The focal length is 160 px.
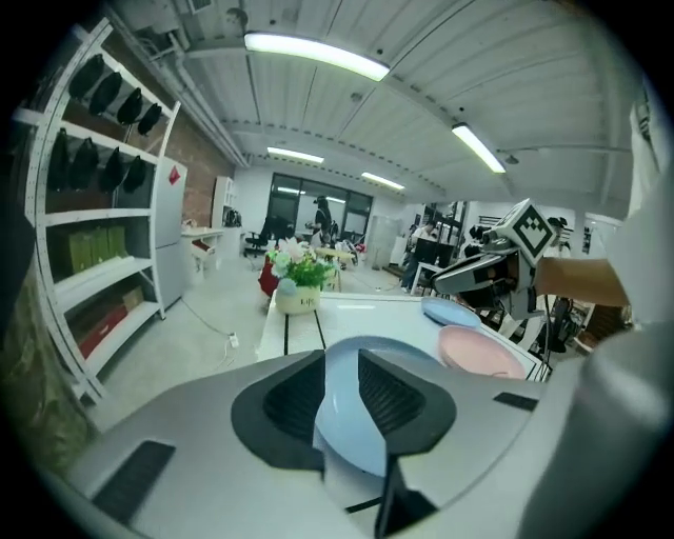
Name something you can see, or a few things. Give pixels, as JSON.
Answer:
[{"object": "large blue plate", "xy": [344, 426]}]

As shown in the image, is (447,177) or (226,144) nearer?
(226,144)

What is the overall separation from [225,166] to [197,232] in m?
2.632

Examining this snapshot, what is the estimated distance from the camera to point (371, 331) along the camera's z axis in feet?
1.350

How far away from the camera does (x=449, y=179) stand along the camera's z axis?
3100 millimetres

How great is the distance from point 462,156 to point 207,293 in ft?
15.125

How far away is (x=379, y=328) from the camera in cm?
42.8

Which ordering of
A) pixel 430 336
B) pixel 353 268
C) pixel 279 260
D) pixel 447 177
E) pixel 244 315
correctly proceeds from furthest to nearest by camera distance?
pixel 353 268, pixel 447 177, pixel 244 315, pixel 430 336, pixel 279 260

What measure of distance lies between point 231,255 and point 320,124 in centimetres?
344.2

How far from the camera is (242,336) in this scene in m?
1.271

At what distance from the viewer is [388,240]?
540.1 cm

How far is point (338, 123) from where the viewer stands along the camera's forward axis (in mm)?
2167

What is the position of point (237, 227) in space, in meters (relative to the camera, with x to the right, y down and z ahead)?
(-2.544, -1.089, 3.503)

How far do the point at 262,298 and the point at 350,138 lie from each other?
329.9cm

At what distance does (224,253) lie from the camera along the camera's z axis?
3281 millimetres

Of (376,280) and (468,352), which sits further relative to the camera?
(376,280)

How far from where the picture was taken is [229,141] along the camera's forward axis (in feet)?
7.339

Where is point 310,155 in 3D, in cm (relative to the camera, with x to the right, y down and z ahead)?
(-63.2, -250.4, 294.9)
